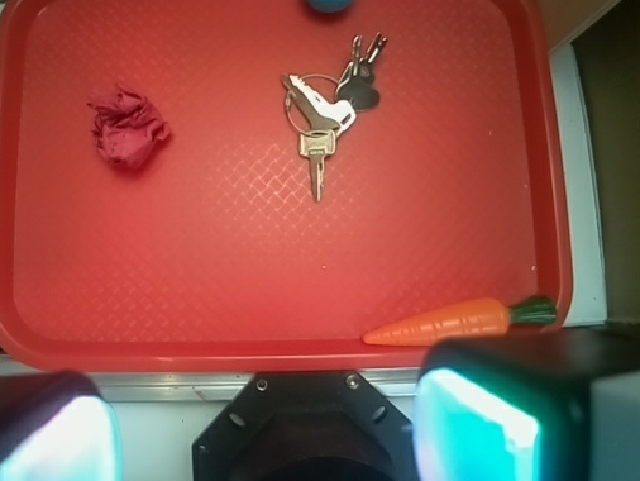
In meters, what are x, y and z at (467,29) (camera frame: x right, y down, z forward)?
(0.106, -0.150, 0.305)

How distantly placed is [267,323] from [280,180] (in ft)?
0.308

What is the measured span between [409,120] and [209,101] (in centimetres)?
13.6

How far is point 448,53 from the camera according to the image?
0.301 metres

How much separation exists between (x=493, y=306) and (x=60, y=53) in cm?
33.9

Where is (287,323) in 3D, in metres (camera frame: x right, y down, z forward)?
(-0.020, 0.053, 0.267)

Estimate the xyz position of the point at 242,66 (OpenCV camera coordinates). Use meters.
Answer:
(-0.052, -0.119, 0.282)

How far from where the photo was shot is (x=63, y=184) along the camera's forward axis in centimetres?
26.0

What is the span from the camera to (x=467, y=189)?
0.292 m

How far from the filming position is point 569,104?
32.0 cm

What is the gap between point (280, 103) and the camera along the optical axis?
283 mm

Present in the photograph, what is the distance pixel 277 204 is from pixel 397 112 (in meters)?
0.104

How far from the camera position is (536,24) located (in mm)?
299

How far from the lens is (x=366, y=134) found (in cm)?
28.7

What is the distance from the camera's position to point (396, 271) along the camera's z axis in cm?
27.9

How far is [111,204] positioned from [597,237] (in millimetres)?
344

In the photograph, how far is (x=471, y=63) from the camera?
0.303 m

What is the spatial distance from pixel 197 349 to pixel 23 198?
158 millimetres
